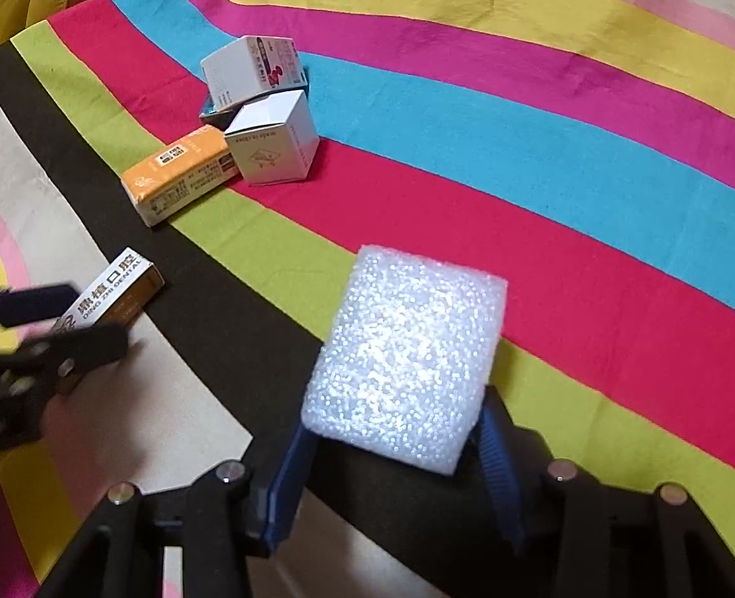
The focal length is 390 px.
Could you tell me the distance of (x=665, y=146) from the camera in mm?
163

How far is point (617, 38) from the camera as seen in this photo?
0.17 metres

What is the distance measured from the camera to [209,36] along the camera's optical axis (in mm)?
309

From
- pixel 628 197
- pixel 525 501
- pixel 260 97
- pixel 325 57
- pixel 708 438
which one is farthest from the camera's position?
pixel 325 57

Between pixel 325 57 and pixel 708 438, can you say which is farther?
pixel 325 57

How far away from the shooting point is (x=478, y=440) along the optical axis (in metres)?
0.10

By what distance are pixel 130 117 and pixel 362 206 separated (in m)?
0.25

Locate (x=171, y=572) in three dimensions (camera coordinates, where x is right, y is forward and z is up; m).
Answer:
(-0.068, 0.096, -0.091)

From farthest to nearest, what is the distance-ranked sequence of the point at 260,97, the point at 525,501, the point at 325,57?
the point at 325,57 > the point at 260,97 > the point at 525,501

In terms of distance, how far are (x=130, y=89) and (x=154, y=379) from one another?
30.4 cm

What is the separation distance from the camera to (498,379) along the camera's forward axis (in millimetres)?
127

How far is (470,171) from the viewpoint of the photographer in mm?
195

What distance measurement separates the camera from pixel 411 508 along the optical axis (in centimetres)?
10.5

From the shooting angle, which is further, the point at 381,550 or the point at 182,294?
the point at 182,294

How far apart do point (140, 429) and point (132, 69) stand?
346mm

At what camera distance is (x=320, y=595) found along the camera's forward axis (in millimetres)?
89

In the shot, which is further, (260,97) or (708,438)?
(260,97)

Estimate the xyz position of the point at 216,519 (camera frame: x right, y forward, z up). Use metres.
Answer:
(-0.030, 0.064, -0.043)

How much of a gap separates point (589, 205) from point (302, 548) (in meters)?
0.18

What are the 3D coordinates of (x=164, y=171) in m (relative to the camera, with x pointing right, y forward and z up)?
(-0.124, 0.207, 0.077)

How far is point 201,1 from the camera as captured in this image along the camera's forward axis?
30.9cm

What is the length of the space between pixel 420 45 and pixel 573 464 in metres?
0.28

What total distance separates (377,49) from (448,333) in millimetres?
254
